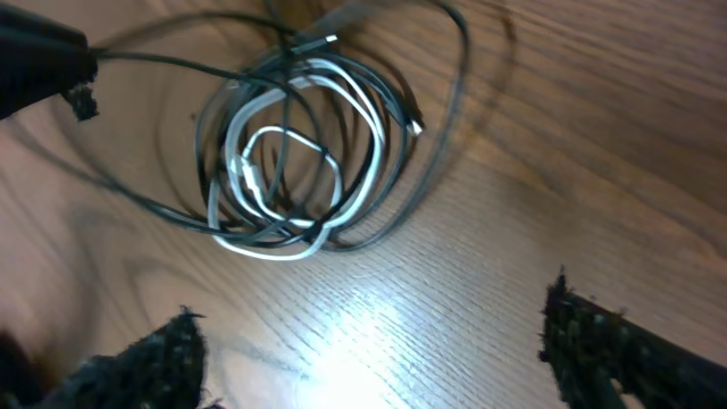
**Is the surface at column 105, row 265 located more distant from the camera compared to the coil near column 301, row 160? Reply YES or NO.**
YES

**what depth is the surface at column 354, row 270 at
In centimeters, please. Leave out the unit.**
25.0

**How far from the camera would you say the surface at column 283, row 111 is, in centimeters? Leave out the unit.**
27.8

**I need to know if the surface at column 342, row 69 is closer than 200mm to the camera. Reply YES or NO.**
NO

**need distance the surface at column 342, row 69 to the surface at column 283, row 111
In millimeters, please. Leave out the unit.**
56

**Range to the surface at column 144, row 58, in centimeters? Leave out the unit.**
33.6

